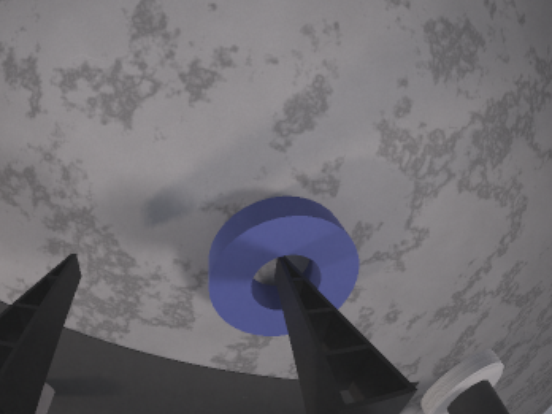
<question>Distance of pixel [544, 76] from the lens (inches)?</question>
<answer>approximately 6.1 in</answer>
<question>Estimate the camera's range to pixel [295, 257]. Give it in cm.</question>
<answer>approximately 16.7 cm</answer>
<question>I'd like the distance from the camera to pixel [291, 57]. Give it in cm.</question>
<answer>approximately 12.4 cm</answer>
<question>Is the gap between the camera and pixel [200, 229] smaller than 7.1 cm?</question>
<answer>no</answer>
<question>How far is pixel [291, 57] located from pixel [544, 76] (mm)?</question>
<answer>approximately 171 mm</answer>
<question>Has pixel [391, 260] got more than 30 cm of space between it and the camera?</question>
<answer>no</answer>
